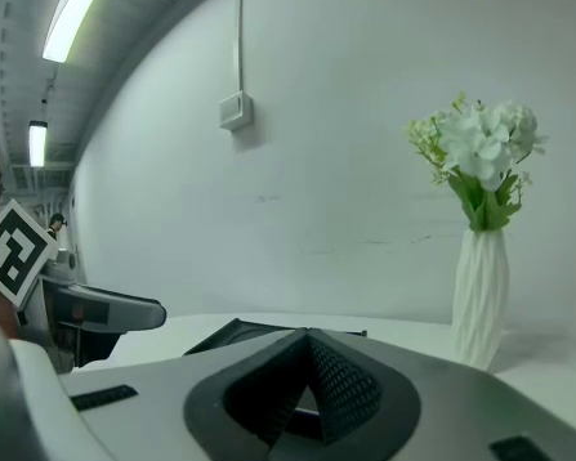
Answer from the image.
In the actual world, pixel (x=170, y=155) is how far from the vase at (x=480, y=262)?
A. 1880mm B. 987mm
B.
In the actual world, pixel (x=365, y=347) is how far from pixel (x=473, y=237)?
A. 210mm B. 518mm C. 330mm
A.
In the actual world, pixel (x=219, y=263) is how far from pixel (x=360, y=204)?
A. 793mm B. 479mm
B.
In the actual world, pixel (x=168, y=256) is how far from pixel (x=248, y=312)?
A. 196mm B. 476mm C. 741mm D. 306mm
B.
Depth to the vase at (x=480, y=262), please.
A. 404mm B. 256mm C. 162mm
C.
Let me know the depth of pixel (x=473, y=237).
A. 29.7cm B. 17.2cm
B.
